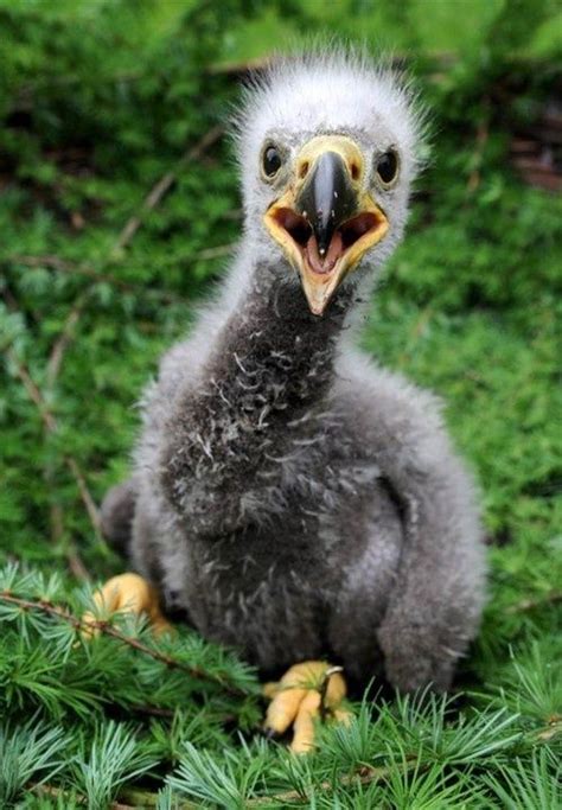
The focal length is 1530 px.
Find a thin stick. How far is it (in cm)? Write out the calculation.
Position in the image: (51, 429)
Edges: (8, 346), (99, 534)
Apparent size = sqrt((99 - 8)^2 + (534 - 346)^2) = 209 px
Physical size ≈ 8.9 cm
Distance = focal length * physical size / apparent size = 1530 * 8.9 / 209 = 65.2 cm
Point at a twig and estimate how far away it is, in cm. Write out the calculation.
Position in the image: (50, 469)
Edges: (71, 571), (83, 293)
Apparent size = sqrt((83 - 71)^2 + (571 - 293)^2) = 278 px
Physical size ≈ 12.3 cm
Distance = focal length * physical size / apparent size = 1530 * 12.3 / 278 = 67.7 cm
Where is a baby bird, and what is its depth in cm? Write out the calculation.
Position in the image: (306, 422)
Edges: (306, 57), (306, 745)
Apparent size = 745 - 57 = 688 px
Physical size ≈ 24.1 cm
Distance = focal length * physical size / apparent size = 1530 * 24.1 / 688 = 53.6 cm
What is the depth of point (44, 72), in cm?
74.4
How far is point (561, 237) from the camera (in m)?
0.743
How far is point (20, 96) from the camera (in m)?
0.750
